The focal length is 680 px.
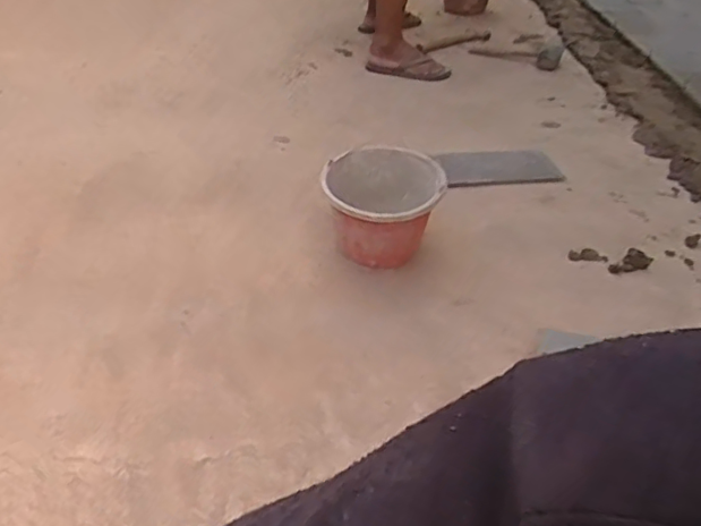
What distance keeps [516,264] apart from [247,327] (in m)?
0.537

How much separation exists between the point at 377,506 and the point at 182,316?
1038mm

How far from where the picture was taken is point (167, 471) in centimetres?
91.4

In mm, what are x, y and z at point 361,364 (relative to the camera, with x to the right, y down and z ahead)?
(18, 165, 1100)

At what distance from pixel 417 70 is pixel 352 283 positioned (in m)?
1.176

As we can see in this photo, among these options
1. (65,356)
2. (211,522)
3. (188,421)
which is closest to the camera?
(211,522)

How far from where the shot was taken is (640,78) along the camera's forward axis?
2.166m

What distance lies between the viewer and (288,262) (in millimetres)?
1315

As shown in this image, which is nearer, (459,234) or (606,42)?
(459,234)

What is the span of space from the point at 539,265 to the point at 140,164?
0.990 m

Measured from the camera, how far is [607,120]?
6.370 feet

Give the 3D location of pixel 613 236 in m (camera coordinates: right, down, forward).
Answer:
(0.534, -0.054, 1.397)

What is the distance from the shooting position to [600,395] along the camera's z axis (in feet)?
0.574

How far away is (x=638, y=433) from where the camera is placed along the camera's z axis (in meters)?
0.164

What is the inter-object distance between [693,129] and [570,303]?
0.826 m

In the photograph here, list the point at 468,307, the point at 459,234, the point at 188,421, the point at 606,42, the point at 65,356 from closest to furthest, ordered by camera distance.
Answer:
the point at 188,421 → the point at 65,356 → the point at 468,307 → the point at 459,234 → the point at 606,42

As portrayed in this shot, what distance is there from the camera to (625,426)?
0.546 ft

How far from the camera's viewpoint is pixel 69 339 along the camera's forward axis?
1114mm

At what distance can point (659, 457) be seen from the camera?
159 mm

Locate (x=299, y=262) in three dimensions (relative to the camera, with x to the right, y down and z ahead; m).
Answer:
(-0.100, -0.001, 1.322)

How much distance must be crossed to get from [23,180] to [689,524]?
1678mm

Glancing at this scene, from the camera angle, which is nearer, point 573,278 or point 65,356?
point 65,356

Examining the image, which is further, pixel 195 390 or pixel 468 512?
pixel 195 390
